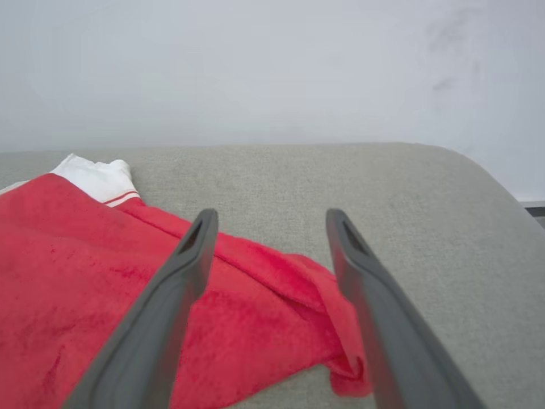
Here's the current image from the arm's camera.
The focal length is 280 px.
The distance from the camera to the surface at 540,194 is 70.5 cm.
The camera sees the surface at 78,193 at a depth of 22.9 cm.
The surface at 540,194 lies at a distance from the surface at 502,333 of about 74.6 cm.
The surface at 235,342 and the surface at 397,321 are 13.3 cm apart.
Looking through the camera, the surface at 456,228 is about 27.2 cm away.
